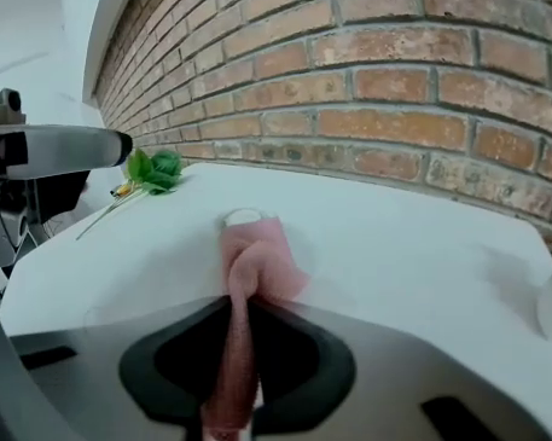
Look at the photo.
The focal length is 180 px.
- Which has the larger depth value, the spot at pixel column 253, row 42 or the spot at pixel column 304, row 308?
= spot at pixel column 253, row 42
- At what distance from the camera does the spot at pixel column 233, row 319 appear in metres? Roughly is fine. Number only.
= 0.10
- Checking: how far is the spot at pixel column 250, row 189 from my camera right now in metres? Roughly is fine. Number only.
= 0.33
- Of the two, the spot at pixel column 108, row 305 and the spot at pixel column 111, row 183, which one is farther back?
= spot at pixel column 111, row 183
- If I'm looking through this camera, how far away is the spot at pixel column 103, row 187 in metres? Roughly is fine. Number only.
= 1.46
